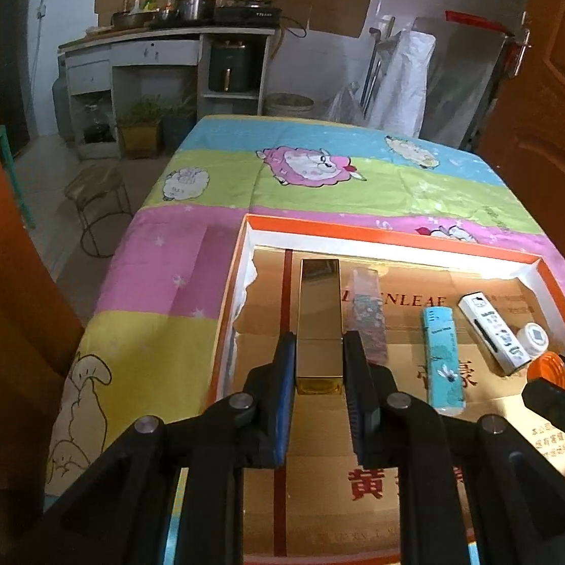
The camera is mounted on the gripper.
nearer the camera, the orange-rimmed tray seen at (395, 238) or the long gold box seen at (320, 311):
The long gold box
the long gold box seen at (320, 311) width (real):
0.7 inches
the teal box seen at (441, 357) depth value:
7.4 inches
